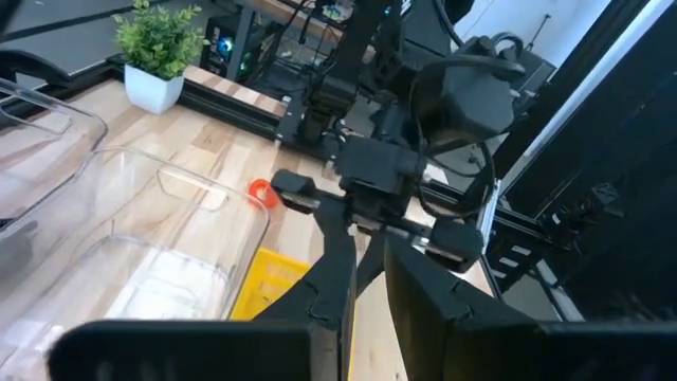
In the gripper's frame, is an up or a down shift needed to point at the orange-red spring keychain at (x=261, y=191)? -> It's down.
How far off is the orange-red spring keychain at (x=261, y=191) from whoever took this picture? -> Close to 52.3cm.
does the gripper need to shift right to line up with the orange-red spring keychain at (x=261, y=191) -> no
